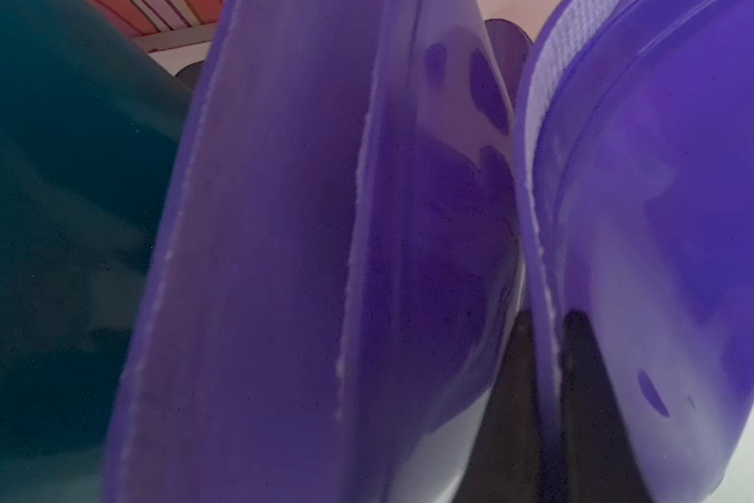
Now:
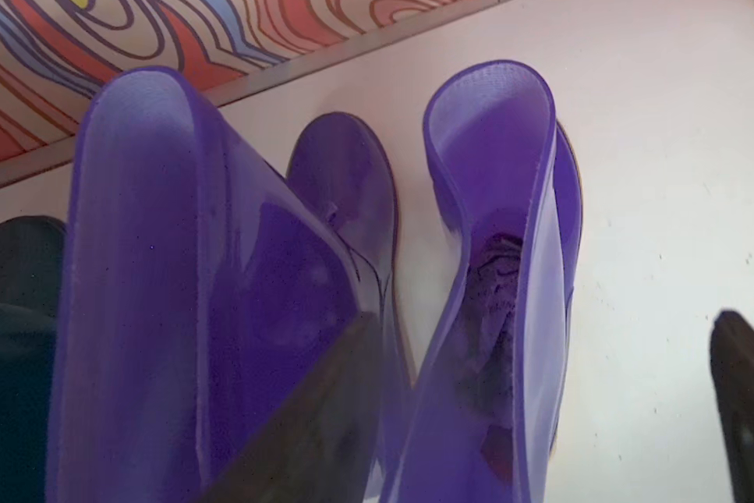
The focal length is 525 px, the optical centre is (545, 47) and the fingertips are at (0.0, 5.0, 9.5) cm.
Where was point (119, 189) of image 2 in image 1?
out of view
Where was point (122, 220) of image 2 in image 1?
out of view
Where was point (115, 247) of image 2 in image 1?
out of view
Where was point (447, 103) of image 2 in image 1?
out of view
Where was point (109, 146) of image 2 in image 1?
out of view
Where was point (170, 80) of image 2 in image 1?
out of view
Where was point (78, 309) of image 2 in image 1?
[246, 1]
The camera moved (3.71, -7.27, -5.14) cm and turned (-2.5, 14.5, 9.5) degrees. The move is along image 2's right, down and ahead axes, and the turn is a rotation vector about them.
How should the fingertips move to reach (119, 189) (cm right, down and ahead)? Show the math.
Same point in image 1: out of view, so can't triangulate
Depth ≈ 16.4 cm
Right of the camera ≈ -13.4 cm
Down from the camera ≈ 4.2 cm
Offset = (right, down, depth) - fingertips = (-13.4, 4.2, 16.4) - (0.0, 5.0, 9.5) = (-13.4, -0.8, 6.9) cm
Would the fingertips close on that exact spot? no
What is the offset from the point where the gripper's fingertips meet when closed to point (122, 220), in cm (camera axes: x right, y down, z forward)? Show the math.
Same point in image 1: out of view, so can't triangulate
Depth ≈ 16.0 cm
Right of the camera ≈ -13.0 cm
Down from the camera ≈ 5.0 cm
Offset = (right, down, depth) - fingertips = (-13.0, 5.0, 16.0) - (0.0, 5.0, 9.5) = (-13.0, 0.0, 6.5) cm
Would the fingertips close on that exact spot? no
